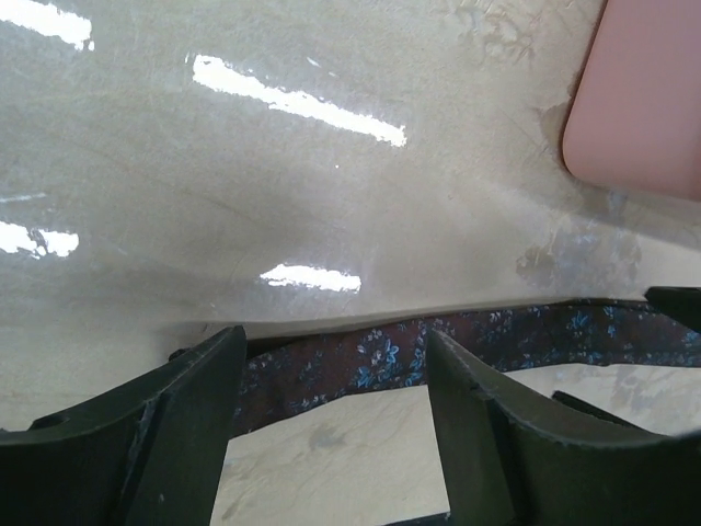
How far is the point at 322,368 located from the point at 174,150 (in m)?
0.112

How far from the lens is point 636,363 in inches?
13.59

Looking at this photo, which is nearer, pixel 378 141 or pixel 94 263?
pixel 94 263

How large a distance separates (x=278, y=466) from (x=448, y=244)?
14.9 centimetres

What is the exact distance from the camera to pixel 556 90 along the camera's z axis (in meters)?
0.232

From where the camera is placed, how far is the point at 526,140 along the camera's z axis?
0.234 m

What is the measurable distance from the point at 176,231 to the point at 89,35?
0.233 ft

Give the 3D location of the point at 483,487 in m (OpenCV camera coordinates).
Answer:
(0.025, 0.043, 0.083)

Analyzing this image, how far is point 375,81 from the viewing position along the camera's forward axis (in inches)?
7.34

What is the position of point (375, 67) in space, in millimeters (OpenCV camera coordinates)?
(8, -86, 185)

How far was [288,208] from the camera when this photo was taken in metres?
0.186

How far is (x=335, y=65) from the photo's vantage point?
0.177 metres

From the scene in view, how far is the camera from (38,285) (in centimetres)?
15.4

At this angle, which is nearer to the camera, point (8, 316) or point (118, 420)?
point (118, 420)

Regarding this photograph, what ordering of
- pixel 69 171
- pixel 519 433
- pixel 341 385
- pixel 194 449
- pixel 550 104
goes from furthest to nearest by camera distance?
pixel 550 104, pixel 341 385, pixel 69 171, pixel 194 449, pixel 519 433

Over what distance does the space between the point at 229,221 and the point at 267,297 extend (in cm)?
3.9

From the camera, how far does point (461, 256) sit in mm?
237
